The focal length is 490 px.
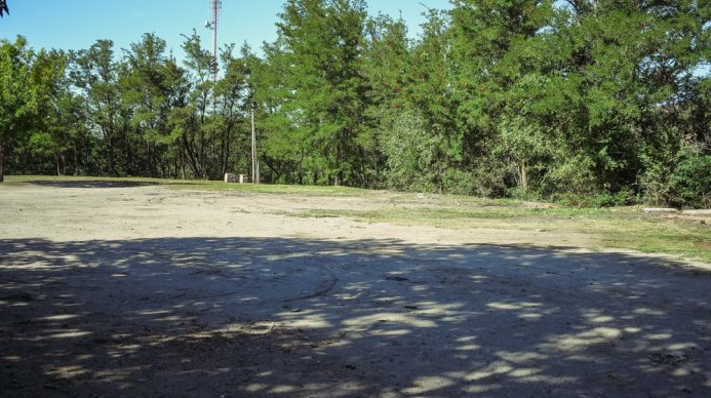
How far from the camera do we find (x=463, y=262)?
691 centimetres

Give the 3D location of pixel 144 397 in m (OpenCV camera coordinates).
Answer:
(-1.22, 1.15, 2.85)

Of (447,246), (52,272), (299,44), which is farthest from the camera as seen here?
(299,44)

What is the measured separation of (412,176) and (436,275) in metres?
21.9

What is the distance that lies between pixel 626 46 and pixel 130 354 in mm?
17305

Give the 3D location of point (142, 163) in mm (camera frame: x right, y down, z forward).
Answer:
(-26637, -4424, 61499)

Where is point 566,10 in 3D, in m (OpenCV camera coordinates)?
(8.46, -7.54, 19.41)

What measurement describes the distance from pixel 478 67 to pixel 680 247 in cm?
1598

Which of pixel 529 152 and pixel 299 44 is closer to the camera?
pixel 529 152

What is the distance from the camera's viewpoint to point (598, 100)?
1597 centimetres

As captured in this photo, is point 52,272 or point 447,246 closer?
point 52,272

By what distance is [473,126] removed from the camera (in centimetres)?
2322

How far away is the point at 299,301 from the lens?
4927 millimetres

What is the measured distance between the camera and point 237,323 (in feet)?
13.9

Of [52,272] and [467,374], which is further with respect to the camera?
[52,272]

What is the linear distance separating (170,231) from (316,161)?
25315 mm

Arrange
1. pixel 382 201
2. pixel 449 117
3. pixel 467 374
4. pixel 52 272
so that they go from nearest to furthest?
pixel 467 374 → pixel 52 272 → pixel 382 201 → pixel 449 117

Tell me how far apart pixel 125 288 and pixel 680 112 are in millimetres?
18436

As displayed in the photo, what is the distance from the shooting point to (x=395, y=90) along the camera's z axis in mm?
28429

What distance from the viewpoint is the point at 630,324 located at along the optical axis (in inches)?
163

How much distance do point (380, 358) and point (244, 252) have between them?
4.46 m

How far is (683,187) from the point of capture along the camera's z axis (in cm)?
1623

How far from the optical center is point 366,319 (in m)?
4.33
